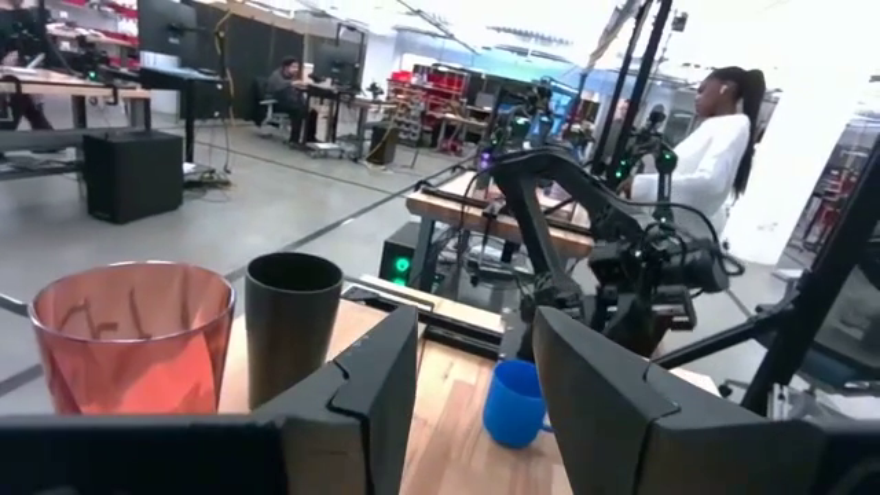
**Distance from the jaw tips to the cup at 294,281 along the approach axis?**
Approx. 26.6 centimeters.

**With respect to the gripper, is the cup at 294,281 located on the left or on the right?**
Left.

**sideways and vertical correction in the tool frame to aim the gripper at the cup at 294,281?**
Left 14.3 centimeters, down 10.5 centimeters.

